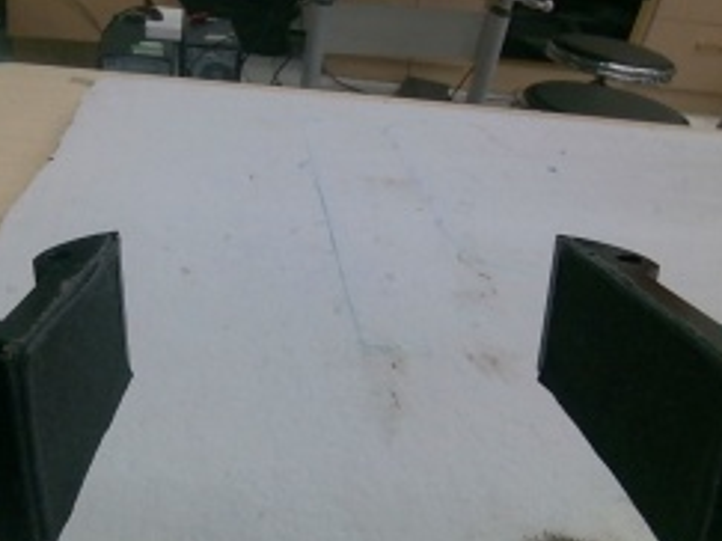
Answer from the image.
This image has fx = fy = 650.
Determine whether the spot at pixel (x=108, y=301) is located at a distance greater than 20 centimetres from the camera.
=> no
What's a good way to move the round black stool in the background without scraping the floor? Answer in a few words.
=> Lift it, don't drag it.
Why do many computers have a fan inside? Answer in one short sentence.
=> The fan moves air to keep the parts from overheating.
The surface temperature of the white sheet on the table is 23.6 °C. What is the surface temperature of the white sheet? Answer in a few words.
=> It is 23.6 °C.
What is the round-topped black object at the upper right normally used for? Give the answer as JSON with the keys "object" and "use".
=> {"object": "stool", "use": "sitting on"}
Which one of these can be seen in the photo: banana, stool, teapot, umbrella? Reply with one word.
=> Stool
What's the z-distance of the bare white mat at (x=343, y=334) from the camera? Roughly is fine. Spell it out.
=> twenty-three centimetres
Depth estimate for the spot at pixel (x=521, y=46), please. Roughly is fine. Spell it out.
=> two hundred eighty-four centimetres
